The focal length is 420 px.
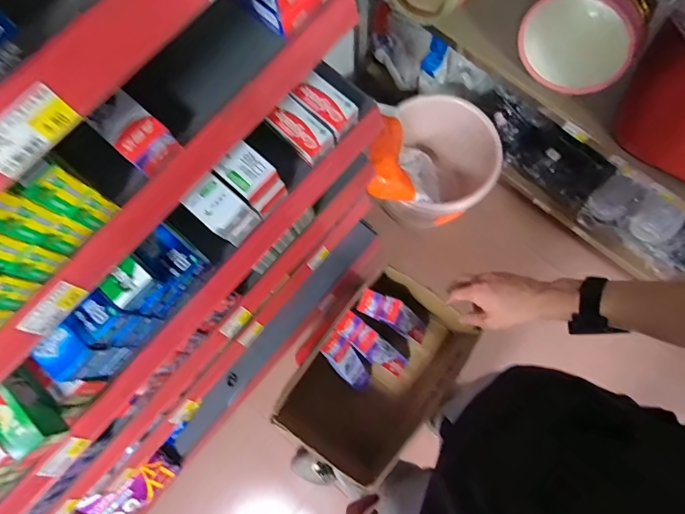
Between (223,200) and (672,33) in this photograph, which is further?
(672,33)

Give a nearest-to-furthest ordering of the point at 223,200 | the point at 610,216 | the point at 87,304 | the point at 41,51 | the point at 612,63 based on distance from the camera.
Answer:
the point at 41,51, the point at 87,304, the point at 223,200, the point at 612,63, the point at 610,216

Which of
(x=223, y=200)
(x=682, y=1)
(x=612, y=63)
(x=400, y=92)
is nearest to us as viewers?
(x=223, y=200)

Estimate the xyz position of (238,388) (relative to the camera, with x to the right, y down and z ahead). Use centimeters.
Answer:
(-29.9, 37.9, 122.3)

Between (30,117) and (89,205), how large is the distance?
0.124 m

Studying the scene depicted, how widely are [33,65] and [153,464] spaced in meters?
1.086

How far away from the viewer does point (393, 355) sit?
870 millimetres

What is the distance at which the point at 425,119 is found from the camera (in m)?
1.369

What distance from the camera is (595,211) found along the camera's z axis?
1268 millimetres

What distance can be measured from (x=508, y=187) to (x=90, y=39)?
1.422m

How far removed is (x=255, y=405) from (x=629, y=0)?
51.47 inches

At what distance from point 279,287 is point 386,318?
275 millimetres

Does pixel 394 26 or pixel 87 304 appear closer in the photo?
pixel 87 304

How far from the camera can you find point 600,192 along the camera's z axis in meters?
1.278

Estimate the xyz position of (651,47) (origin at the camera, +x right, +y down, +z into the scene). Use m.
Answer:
(0.550, -0.373, 0.755)

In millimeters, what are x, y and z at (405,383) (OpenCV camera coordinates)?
(141, 284, 953)

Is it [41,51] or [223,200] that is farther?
[223,200]

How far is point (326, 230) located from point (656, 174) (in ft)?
2.551

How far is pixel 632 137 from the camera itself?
951mm

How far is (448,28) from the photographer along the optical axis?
1.066 meters

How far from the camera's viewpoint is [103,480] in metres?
0.886

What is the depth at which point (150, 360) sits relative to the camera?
0.701 meters

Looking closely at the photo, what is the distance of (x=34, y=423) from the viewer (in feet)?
1.527
